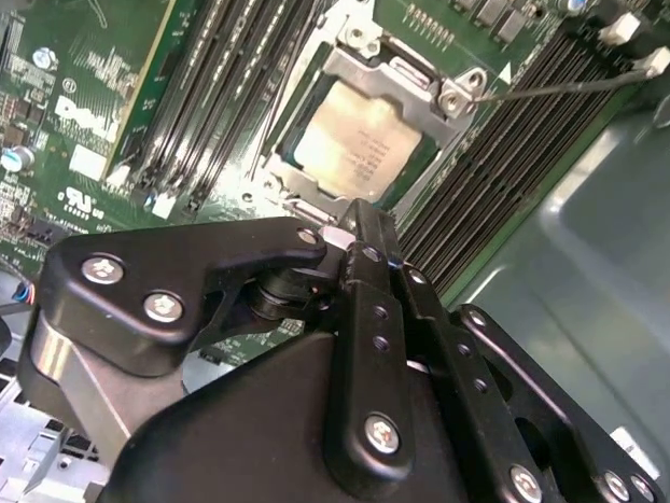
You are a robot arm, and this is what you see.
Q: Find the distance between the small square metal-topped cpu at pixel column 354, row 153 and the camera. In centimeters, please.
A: 18.1 cm
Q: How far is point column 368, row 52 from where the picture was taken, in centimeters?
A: 16.6 cm
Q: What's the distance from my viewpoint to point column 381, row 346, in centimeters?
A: 8.4 cm
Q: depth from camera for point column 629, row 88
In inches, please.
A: 7.0 in
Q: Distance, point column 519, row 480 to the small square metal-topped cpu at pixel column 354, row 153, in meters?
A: 0.140 m
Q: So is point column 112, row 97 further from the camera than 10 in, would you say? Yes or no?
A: no
